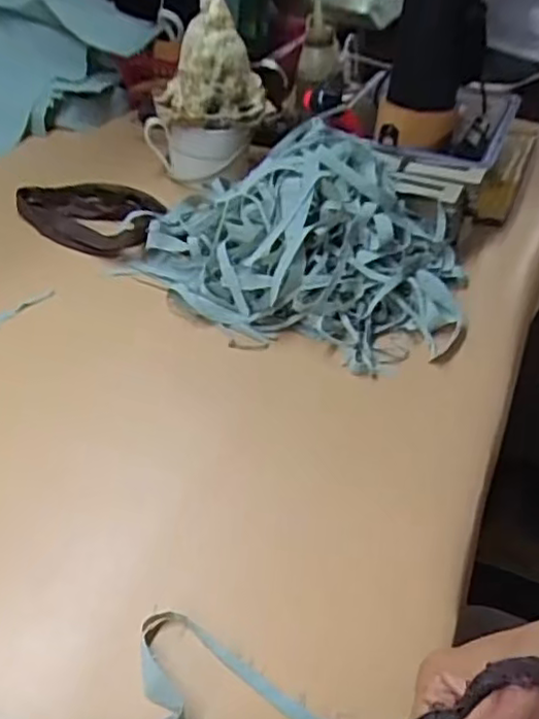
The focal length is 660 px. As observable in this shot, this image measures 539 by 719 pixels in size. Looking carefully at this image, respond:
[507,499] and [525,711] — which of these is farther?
[507,499]

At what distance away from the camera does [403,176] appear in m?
0.64

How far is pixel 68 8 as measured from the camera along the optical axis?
0.85m

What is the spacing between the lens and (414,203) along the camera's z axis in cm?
61.9

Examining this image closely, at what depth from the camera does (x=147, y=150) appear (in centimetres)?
76.2

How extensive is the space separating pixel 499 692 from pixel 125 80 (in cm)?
81.2

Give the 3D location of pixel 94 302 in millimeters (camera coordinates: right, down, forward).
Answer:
(-144, -44, 548)

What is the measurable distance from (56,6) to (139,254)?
43.5 centimetres

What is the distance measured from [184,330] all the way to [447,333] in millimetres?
207

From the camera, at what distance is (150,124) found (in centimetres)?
71.1

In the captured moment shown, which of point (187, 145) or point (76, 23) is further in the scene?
point (76, 23)

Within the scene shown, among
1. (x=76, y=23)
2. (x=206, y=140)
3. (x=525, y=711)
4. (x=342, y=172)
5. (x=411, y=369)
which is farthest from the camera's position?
(x=76, y=23)

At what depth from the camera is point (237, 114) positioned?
2.285 ft

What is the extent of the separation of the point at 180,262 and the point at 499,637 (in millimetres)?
416

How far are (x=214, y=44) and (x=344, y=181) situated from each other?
19.7cm

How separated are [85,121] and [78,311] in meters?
0.36

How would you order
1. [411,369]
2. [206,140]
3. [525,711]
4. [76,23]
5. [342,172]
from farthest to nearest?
[76,23] > [206,140] > [342,172] > [411,369] > [525,711]

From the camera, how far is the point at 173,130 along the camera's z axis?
2.256 ft

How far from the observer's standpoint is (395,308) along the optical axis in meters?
0.55

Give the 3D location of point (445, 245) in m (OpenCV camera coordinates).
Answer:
(0.153, -0.095, 0.607)

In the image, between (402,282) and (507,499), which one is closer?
(402,282)

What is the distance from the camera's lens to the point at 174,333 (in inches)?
20.96

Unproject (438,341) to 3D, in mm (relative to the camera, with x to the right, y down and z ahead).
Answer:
(131, -11, 527)
